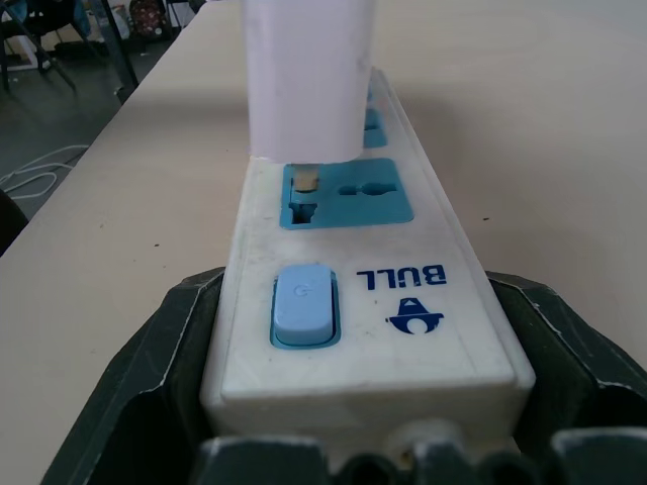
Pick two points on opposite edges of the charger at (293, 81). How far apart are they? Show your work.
True size ~ 2.1 cm
Edge pixels: (247, 81), (369, 81)
Size in the image = 369 - 247 = 122 px
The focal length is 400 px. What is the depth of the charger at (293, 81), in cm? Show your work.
Distance = focal length * true size / size in the image = 400 * 2.1 / 122 = 6.9 cm
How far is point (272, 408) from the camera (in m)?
0.063
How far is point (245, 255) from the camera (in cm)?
8.4
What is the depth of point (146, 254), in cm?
15.0
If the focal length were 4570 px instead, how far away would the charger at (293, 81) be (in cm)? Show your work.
Distance = focal length * true size / size in the image = 4570 * 2.1 / 122 = 78.7 cm
